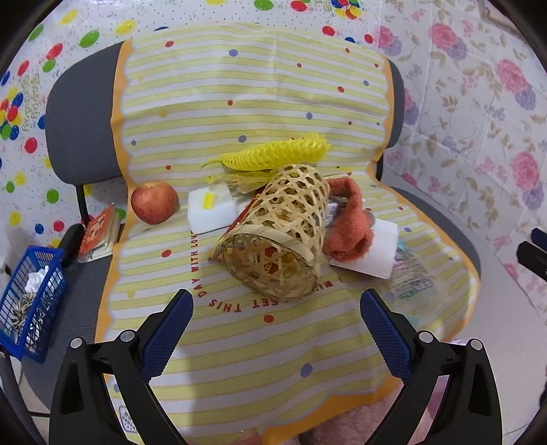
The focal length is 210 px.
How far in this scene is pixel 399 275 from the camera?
233mm

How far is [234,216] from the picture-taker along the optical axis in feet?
0.923

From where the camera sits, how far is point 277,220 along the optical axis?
0.155m

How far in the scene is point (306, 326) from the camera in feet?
0.595

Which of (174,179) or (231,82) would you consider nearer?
(231,82)

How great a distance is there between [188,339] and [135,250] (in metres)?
0.169

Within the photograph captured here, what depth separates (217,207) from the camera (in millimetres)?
273

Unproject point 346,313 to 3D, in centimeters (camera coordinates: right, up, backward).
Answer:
(7.1, -8.0, -19.2)

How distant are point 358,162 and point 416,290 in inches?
13.83

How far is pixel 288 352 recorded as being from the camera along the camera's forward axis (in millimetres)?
163

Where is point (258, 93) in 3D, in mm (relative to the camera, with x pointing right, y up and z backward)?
(-28, 233, -297)

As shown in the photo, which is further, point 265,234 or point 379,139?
point 379,139

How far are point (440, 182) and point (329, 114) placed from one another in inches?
17.96

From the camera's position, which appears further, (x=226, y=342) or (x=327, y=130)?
(x=327, y=130)

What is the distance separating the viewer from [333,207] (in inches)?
11.66

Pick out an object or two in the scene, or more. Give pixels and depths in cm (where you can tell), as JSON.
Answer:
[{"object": "red apple", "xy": [154, 207], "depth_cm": 28.6}, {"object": "yellow foam net", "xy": [274, 154]}, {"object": "woven bamboo basket", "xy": [280, 233], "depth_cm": 14.5}, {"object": "white foam block", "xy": [210, 211], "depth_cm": 27.1}, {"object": "blue crate", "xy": [31, 301]}, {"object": "small book", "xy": [99, 233], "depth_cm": 25.1}]

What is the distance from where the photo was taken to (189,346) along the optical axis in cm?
16.6

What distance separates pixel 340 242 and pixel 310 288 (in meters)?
0.067
